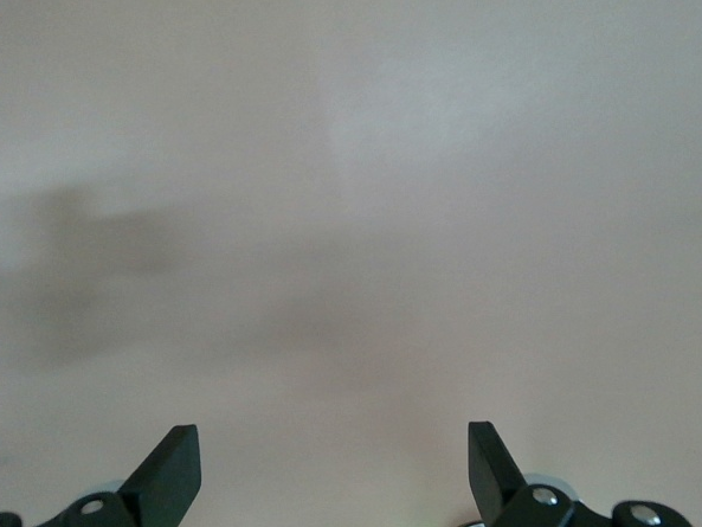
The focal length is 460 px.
Which of the two, pixel (484, 452) or pixel (319, 332), is further from the camera? Answer in a sentence.
Pixel (319, 332) is deeper.
Depth of pixel (218, 32) from the viewer (m)? Answer in a sentence.
That's 0.552m.
Assess if pixel (360, 494) is at a larger distance from the camera than pixel (701, 231).
yes
Say the depth of pixel (461, 225). Report lengths in m. Tell me briefly.
Depth: 0.592m.
Depth reading at pixel (92, 357) (m)? Answer in a sentence.
It's about 0.652m away.
